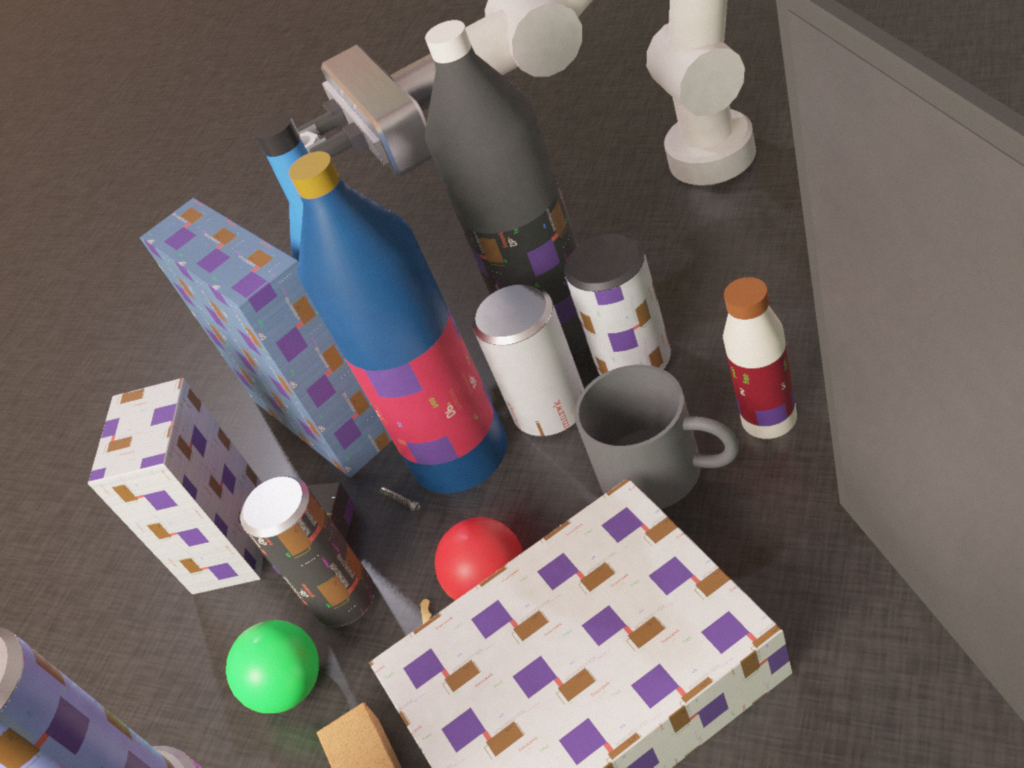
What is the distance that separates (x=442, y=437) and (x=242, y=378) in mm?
259

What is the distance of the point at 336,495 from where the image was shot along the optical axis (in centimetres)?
90.1

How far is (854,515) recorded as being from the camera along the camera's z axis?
64.7 cm

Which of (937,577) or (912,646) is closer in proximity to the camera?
(937,577)

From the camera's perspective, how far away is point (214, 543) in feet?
2.850

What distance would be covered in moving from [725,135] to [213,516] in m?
0.601

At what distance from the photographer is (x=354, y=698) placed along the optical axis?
80.4 cm

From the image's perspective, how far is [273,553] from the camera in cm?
77.6

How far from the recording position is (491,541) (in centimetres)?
78.7

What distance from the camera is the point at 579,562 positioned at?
2.481 ft

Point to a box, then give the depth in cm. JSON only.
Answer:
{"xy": [178, 485], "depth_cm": 81.5}

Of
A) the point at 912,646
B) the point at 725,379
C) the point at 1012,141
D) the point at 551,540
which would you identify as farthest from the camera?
the point at 725,379

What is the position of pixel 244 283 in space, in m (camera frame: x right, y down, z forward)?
(-0.203, -0.076, 0.824)

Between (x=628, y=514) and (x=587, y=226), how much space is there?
0.409 meters

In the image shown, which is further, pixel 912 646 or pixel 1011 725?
pixel 912 646

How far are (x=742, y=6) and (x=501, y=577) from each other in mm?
829

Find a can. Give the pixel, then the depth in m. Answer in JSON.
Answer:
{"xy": [308, 550], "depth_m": 0.780}

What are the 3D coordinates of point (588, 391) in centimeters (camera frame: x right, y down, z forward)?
(5.9, 0.6, 83.6)

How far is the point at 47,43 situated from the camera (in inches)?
72.45
